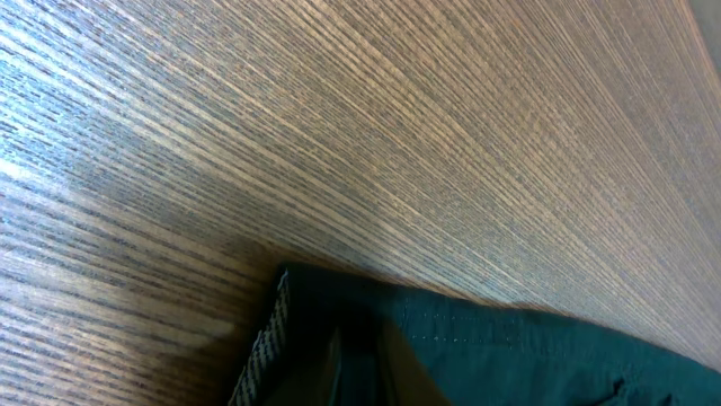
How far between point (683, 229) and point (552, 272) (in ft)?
0.46

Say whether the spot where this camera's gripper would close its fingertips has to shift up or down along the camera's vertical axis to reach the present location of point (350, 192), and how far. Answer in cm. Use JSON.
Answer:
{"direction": "up", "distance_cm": 3.7}

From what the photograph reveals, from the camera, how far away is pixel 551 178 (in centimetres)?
15.5

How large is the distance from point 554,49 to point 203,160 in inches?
5.83

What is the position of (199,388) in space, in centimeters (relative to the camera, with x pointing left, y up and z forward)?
(3.8, -4.4, 8.6)

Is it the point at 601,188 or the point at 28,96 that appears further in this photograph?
the point at 601,188

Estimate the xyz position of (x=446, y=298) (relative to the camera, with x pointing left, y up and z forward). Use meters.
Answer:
(-0.029, -0.032, 0.124)

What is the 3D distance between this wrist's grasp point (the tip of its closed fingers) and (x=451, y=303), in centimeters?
4.3

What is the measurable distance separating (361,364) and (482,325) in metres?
0.05

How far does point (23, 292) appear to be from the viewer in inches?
2.73

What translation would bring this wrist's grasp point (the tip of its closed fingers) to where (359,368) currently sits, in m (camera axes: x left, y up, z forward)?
(0.000, -0.013, 0.008)

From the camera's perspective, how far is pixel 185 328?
8.4 centimetres

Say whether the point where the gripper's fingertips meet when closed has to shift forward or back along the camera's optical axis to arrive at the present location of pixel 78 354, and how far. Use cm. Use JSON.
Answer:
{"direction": "back", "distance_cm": 2.2}

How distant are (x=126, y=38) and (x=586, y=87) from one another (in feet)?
0.58

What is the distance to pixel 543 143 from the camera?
0.15m

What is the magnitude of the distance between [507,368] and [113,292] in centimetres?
13.3

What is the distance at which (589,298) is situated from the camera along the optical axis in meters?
0.17

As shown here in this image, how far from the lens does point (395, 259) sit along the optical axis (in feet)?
0.37

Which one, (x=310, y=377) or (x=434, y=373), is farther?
(x=434, y=373)

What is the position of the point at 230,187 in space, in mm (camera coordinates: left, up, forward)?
(32, 4, 88)

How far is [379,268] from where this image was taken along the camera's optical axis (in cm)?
11.1

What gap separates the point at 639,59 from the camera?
192mm

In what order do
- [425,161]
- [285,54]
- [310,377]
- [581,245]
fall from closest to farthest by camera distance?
[310,377]
[285,54]
[425,161]
[581,245]

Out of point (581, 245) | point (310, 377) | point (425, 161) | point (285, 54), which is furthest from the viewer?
point (581, 245)

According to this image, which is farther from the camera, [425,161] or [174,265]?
[425,161]

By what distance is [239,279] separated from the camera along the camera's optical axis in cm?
9.0

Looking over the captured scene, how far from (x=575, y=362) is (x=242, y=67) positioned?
0.18 meters
